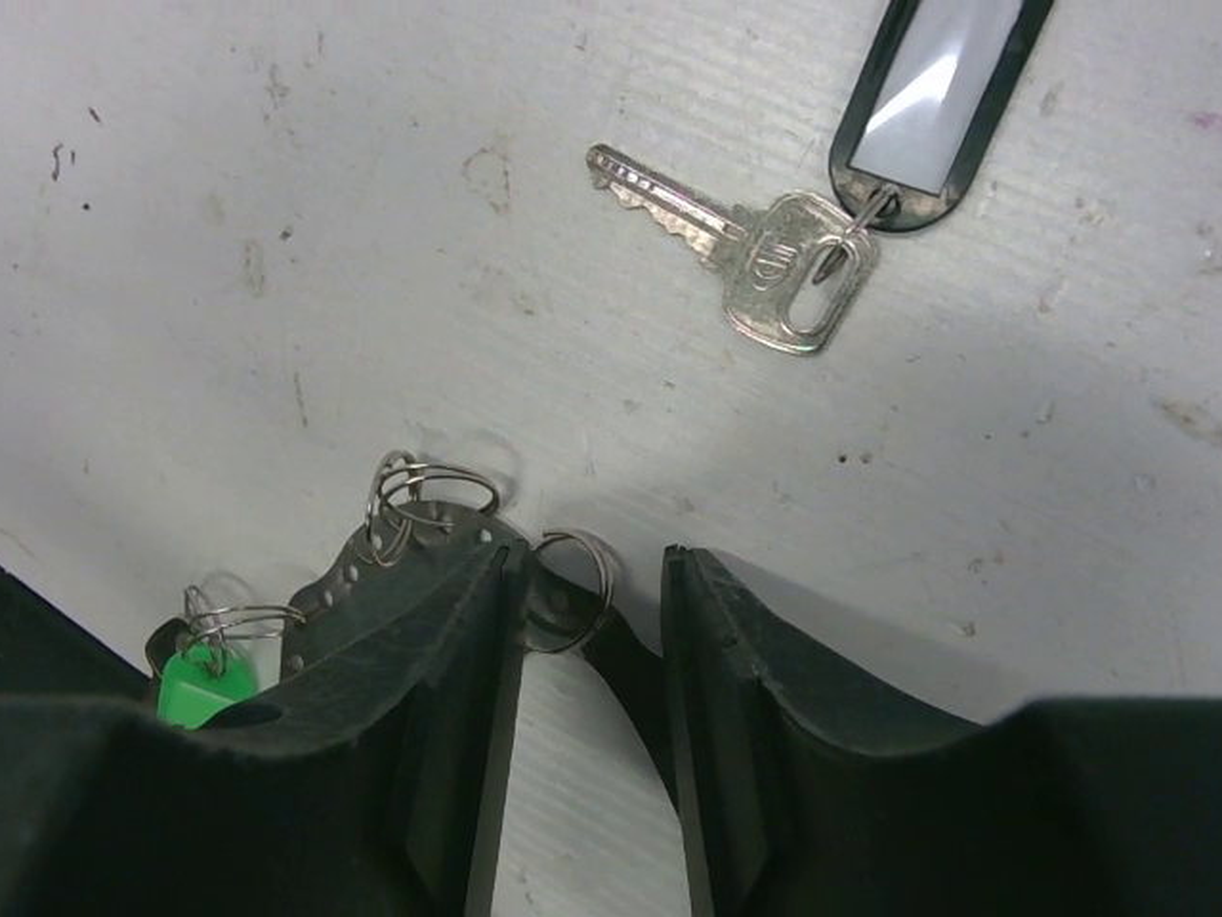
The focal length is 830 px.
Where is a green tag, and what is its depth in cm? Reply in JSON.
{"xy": [195, 696], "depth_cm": 19.2}
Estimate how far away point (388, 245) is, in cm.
16.4
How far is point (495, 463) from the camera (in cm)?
16.2
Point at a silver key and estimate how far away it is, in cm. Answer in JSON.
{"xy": [764, 247], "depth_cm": 13.7}
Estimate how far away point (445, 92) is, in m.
0.154
